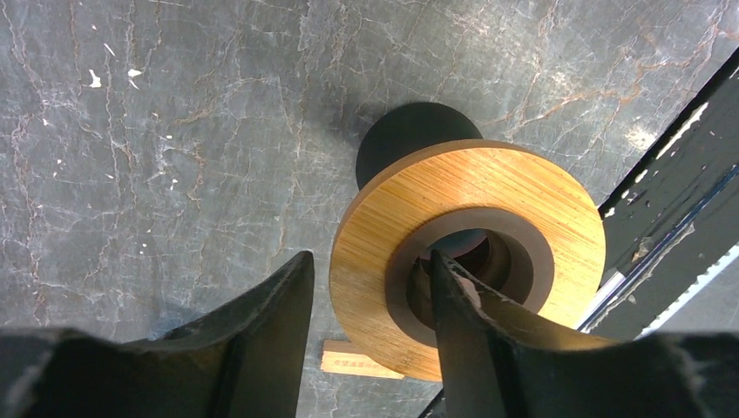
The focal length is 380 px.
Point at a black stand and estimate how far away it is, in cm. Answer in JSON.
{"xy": [410, 131], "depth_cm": 22.9}
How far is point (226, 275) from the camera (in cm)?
29.7
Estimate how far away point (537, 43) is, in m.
0.238
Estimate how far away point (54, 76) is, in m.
0.231
